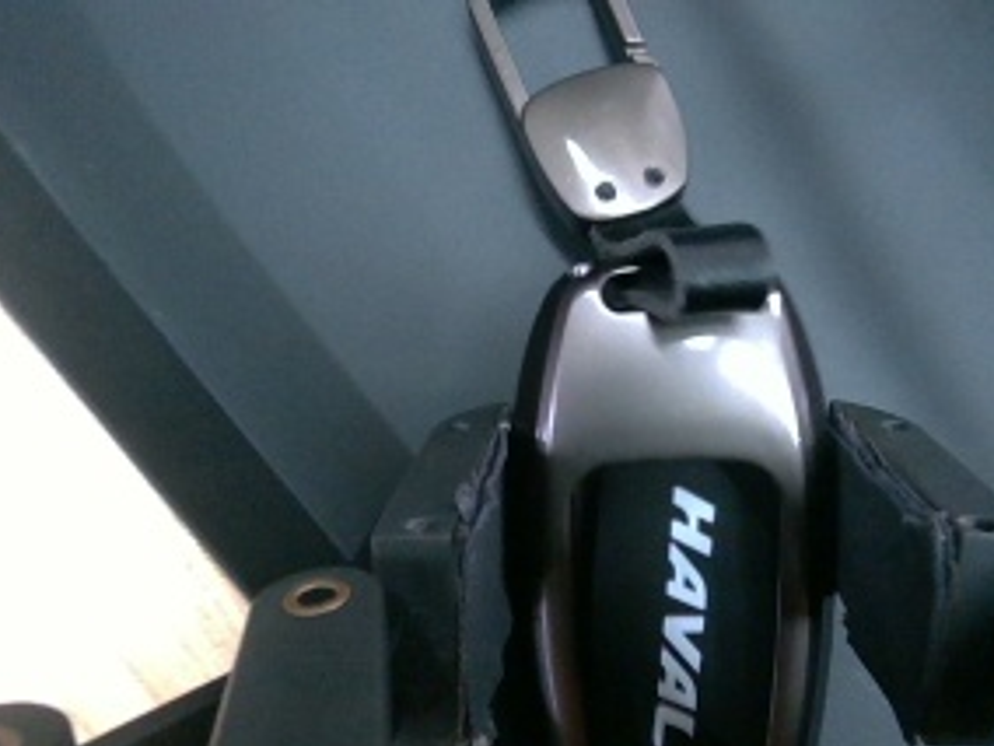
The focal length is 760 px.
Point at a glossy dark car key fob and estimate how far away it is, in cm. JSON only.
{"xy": [670, 541], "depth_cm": 8.5}
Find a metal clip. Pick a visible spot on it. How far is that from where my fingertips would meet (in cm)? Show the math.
Where the fingertips would meet: at (664, 464), depth: about 11.2 cm
Metal clip: at (600, 134), depth: about 10.7 cm
Forward = object depth - fingertip depth = 10.7 - 11.2 = -0.5 cm
Right of the fingertips: about -0.9 cm
Down from the fingertips: about -4.7 cm
Straight-line distance = sqrt(forward^2 + right^2 + down^2) = sqrt((-0.5)^2 + (-0.9)^2 + (-4.7)^2) = 4.8 cm
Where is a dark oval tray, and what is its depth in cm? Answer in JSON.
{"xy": [981, 211], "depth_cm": 11.7}
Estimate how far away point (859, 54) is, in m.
0.115
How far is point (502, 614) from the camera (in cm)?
8.6
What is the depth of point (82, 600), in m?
0.109
